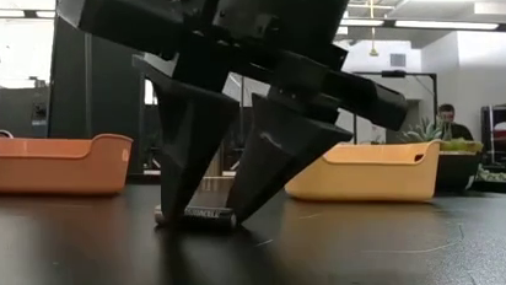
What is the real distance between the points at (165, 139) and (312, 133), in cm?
7.1
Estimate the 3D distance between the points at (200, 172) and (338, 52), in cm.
8.2
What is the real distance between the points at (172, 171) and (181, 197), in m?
0.013
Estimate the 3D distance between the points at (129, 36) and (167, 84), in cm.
2.9
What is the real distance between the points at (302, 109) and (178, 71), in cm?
8.3
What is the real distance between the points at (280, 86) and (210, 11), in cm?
5.1
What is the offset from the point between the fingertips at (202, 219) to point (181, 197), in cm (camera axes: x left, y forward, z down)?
0.9, -2.7, -1.6
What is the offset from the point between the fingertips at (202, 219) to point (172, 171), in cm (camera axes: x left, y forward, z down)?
1.3, -2.7, -2.8
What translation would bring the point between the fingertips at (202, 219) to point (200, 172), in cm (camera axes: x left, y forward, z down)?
0.0, -3.4, -2.9
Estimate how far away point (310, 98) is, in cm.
20.8
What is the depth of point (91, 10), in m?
0.123
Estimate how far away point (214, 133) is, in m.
0.166
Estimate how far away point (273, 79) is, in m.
0.199
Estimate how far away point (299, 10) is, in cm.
16.4
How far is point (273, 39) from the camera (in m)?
0.160
